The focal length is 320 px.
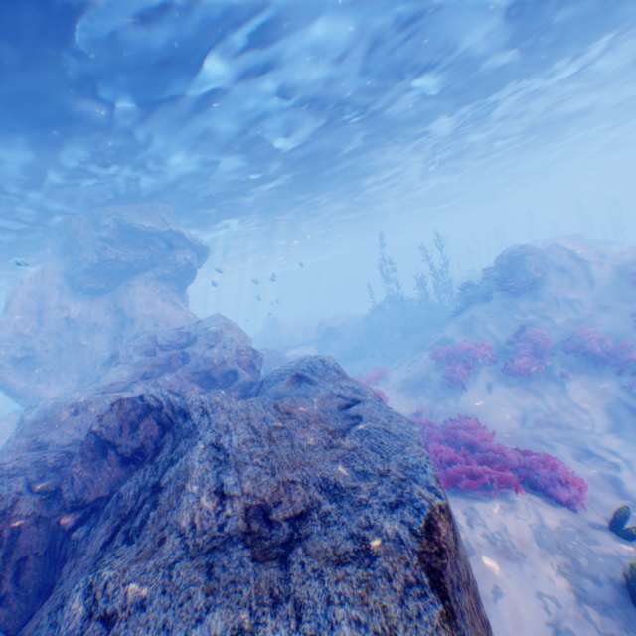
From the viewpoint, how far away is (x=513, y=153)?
94.7 feet

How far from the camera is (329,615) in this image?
2074 mm

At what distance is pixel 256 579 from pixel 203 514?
954 mm

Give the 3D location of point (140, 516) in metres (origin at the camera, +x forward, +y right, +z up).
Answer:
(3.69, -2.06, -2.30)

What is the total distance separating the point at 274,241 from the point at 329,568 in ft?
129

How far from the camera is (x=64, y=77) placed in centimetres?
884

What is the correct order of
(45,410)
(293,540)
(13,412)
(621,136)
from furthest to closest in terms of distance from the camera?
(621,136), (13,412), (45,410), (293,540)

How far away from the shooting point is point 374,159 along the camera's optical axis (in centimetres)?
2119

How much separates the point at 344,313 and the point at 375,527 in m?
31.2

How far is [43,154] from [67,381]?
409 inches

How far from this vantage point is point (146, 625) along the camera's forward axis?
232 cm

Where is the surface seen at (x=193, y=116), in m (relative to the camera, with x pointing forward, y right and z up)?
(11.97, -4.69, 7.57)

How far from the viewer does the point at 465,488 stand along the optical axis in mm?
6219

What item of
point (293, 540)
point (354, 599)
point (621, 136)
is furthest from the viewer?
point (621, 136)

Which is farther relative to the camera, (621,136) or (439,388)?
(621,136)

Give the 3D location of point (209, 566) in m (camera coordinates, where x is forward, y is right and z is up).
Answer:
(2.68, -0.92, -2.09)

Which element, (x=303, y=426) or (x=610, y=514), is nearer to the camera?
(x=303, y=426)

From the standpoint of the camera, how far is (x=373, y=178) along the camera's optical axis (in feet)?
82.3

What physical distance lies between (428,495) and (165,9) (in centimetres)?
1142

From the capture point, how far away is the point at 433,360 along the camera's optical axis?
1547 centimetres

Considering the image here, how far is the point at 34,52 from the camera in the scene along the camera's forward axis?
26.0 ft

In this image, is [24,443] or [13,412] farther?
[13,412]

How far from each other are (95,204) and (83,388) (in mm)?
12203
